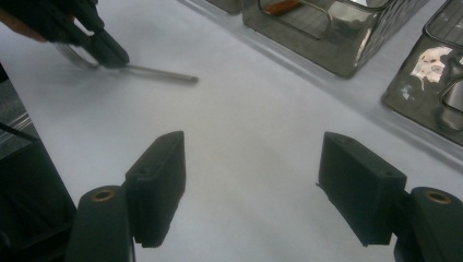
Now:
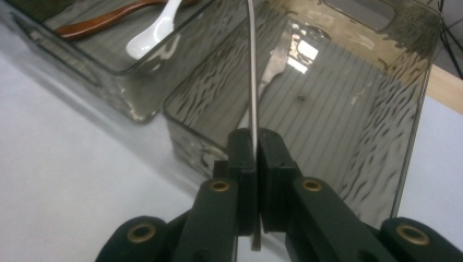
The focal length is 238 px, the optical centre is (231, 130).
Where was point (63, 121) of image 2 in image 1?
[276, 75]
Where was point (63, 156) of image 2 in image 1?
[281, 100]
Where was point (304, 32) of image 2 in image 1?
out of view
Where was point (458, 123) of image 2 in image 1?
out of view
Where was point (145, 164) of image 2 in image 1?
[354, 111]
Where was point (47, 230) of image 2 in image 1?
[279, 153]
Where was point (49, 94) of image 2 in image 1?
[262, 55]
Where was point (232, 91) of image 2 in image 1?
hidden
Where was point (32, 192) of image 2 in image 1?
[262, 124]
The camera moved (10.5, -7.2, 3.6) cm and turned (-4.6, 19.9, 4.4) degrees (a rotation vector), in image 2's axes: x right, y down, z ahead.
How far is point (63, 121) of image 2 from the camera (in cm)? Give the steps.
Match in image 1: (276, 75)
Lens distortion: small
Without the rotation = (276, 75) rotated by (4.6, -19.9, -4.4) degrees = (187, 54)
Parallax in x = 187 - 63 = 124 px
Pixels from centre = 187 - 231 = -44 px
Depth = (focal length * move right - pixels from centre * move ahead) / parallax = (238 * 10.5 - (-44) * 3.6) / 124 = (2499 - (-158.4)) / 124 = 2657.4 / 124 = 21.4 cm
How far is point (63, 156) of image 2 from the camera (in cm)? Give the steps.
Match in image 1: (281, 100)
Lens distortion: small
Without the rotation = (281, 100) rotated by (4.6, -19.9, -4.4) degrees = (194, 80)
Parallax in x = 194 - 63 = 131 px
Pixels from centre = 194 - 231 = -37 px
Depth = (focal length * move right - pixels from centre * move ahead) / parallax = (238 * 10.5 - (-37) * 3.6) / 131 = (2499 - (-133.2)) / 131 = 2632.2 / 131 = 20.1 cm
